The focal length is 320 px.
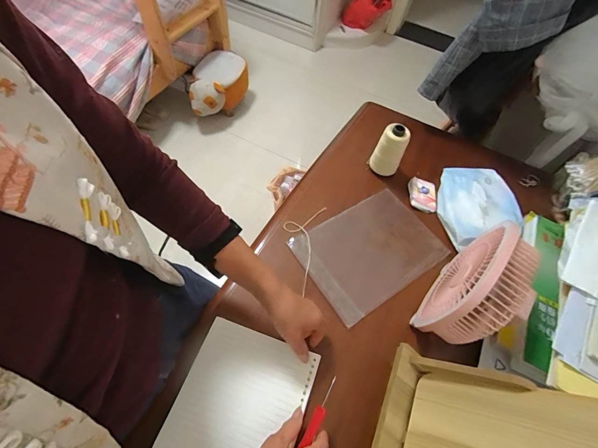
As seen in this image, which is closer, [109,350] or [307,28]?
[109,350]

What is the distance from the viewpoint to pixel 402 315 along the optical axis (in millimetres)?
548

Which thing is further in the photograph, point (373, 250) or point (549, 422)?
point (373, 250)

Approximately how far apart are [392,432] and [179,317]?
323 millimetres

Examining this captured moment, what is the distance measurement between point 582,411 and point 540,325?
0.21 meters

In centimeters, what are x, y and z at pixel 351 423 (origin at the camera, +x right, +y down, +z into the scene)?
(7.4, 28.1, 44.9)

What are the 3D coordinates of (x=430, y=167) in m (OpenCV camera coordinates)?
(0.331, -0.142, 0.799)

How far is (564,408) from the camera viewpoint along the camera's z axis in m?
0.32

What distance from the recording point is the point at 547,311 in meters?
0.50

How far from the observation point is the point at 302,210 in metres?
0.66

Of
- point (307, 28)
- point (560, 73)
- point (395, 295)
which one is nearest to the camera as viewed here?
point (395, 295)

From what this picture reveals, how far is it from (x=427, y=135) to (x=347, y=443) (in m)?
0.69

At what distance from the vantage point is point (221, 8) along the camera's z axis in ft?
6.05

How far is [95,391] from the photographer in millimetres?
278

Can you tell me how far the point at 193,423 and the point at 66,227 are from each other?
0.36 m

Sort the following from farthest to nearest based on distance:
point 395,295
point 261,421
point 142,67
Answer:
point 142,67 → point 395,295 → point 261,421

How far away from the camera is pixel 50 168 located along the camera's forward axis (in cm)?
19.3

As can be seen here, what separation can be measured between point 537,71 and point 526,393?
638mm

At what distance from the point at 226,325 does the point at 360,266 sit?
0.26 meters

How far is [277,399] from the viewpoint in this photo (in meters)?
0.46

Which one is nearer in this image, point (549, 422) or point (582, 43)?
point (549, 422)

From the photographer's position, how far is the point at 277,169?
189.1 cm

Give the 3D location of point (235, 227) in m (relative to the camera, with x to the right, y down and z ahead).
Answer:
(-0.082, 0.005, 0.412)
